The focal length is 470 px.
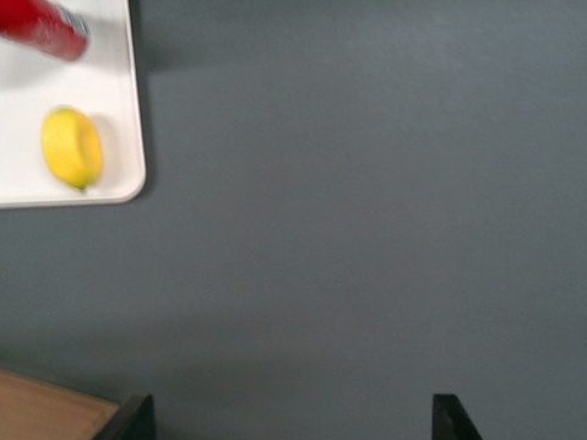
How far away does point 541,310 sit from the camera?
1.759ft

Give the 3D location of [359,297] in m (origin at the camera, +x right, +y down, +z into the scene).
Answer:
(0.077, 0.090, 0.544)

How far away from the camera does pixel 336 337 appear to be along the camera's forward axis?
0.551m

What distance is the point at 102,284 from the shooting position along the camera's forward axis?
0.555 m

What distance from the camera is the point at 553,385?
0.547m

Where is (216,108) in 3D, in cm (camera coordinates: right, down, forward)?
(-8.3, -12.1, 52.4)

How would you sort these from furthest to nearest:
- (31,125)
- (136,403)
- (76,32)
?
(31,125), (76,32), (136,403)

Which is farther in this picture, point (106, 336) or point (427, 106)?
point (106, 336)

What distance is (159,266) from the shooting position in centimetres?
54.9

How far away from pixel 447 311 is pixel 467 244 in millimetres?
83

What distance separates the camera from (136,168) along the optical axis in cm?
53.5

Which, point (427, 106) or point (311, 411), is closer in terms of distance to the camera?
point (427, 106)

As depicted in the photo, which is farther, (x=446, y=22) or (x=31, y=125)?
(x=31, y=125)

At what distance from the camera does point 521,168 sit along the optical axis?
51.7 cm

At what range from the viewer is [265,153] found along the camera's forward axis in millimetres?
528

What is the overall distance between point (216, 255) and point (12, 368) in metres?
0.286

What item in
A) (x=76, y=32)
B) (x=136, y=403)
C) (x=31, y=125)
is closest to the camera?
(x=136, y=403)

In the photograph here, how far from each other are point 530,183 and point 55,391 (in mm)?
599

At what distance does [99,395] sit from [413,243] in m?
0.418

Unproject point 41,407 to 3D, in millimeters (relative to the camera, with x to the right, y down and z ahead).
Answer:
(-280, 209, 526)

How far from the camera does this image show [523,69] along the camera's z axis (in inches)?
19.82

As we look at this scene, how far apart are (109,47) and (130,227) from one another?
0.195 m

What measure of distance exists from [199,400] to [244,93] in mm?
364
